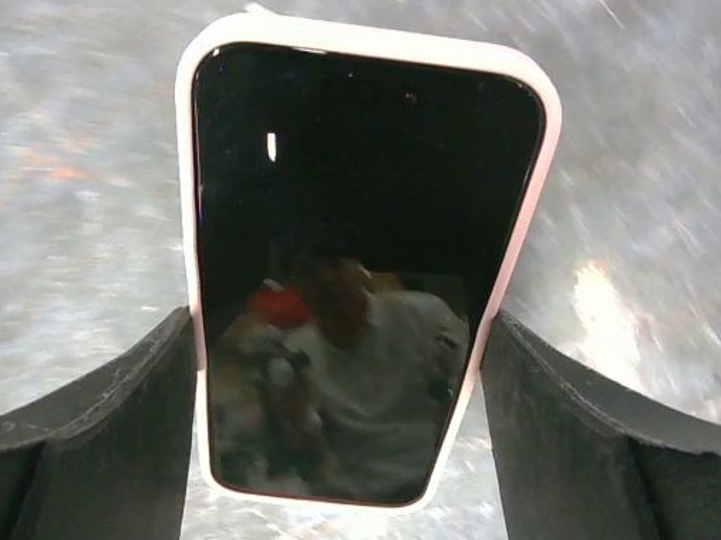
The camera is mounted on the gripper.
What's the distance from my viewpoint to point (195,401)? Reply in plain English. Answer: 5.7 inches or so.
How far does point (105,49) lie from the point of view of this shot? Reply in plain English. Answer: Roughly 11.0 inches from the viewpoint.
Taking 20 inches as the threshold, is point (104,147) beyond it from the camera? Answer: nope
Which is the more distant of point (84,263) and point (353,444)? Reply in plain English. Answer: My answer is point (84,263).
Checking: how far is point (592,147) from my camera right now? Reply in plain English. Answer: Depth: 8.8 inches.
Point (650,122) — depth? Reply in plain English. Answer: I'd estimate 8.6 inches.
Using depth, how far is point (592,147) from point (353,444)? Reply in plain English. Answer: Just about 6.0 inches.
